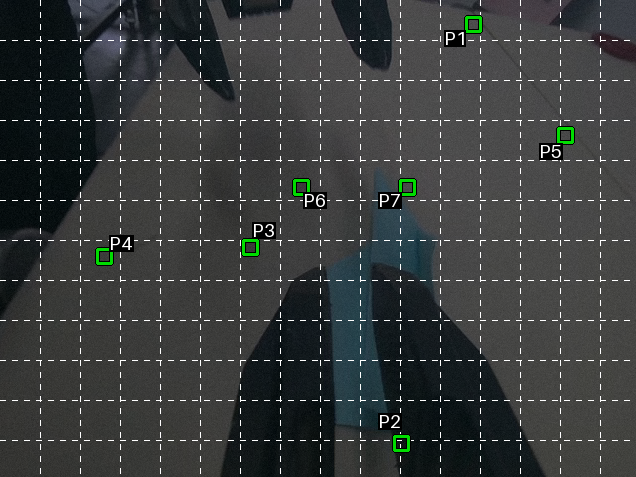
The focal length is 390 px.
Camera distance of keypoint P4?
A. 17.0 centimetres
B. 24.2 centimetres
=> A
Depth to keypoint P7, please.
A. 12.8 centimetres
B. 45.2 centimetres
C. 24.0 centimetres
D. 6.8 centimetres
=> C
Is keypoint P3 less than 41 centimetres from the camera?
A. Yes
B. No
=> A
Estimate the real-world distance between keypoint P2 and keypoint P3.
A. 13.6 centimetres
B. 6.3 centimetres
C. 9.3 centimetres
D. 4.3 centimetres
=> A
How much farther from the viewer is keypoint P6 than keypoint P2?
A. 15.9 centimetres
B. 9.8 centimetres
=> A
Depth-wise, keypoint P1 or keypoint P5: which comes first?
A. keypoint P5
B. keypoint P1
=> A
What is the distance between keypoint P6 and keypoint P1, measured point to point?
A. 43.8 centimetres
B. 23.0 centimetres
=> A
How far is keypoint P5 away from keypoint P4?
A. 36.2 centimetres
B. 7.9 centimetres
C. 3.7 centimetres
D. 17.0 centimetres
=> A
